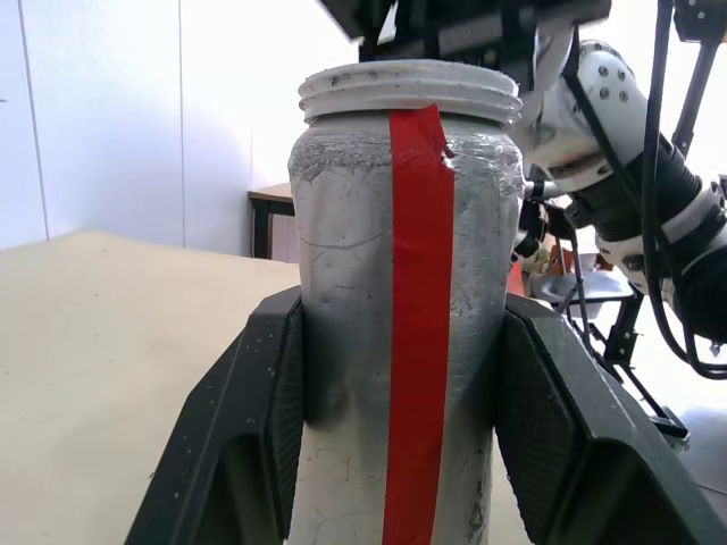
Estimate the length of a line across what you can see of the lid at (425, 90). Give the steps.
Real size ≈ 3.7 cm
Endpoints: (299, 88), (516, 93)
Size in pixels = √((516 − 299)² + (93 − 88)²) = 217 px
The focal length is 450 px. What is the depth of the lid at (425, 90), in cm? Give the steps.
Depth = focal length × real size / size in pixels = 450 × 3.7 / 217 = 7.7 cm
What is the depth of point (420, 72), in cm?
6.8
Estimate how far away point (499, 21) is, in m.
0.124
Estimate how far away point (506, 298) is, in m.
0.088
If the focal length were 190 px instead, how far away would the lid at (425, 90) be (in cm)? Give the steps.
Depth = focal length × real size / size in pixels = 190 × 3.7 / 217 = 3.2 cm
